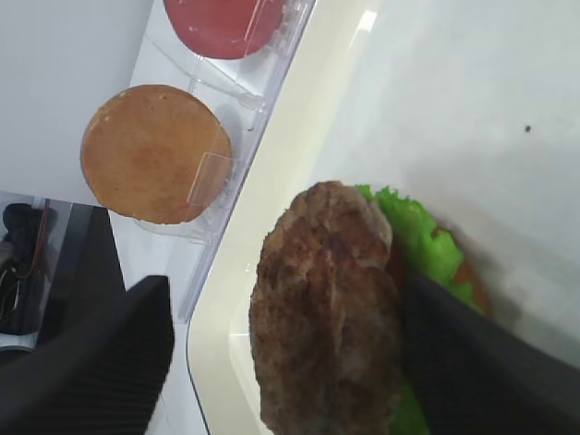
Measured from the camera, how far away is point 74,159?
0.69 meters

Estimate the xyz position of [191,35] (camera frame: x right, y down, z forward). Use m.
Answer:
(-0.060, -0.111, 0.273)

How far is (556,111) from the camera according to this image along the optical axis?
0.463 feet

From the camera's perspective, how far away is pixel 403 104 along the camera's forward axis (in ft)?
0.63

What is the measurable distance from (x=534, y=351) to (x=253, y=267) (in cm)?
20.0

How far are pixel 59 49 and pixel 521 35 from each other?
0.63 metres

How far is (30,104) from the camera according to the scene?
24.86 inches

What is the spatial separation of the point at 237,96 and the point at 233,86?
0.63 inches

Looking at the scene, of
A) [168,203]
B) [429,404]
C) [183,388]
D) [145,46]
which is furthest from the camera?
[145,46]

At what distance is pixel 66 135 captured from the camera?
668 mm

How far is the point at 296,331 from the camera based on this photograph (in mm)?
136

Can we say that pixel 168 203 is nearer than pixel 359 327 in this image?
No

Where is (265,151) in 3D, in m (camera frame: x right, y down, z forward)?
(-0.013, -0.036, 0.244)

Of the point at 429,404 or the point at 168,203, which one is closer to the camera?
the point at 429,404

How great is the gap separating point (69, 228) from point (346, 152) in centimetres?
70.6

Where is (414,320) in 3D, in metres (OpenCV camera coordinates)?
(0.030, 0.025, 0.112)

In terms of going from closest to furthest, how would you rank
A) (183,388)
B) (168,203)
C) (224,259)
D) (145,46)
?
(224,259), (168,203), (183,388), (145,46)

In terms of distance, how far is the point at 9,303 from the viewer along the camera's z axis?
118.7 centimetres

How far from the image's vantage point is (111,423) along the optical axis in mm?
86

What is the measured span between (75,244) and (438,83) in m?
0.77

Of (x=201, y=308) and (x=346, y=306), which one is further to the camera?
(x=201, y=308)

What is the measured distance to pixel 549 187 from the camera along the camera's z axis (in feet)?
0.46

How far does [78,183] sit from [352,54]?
60.1 cm
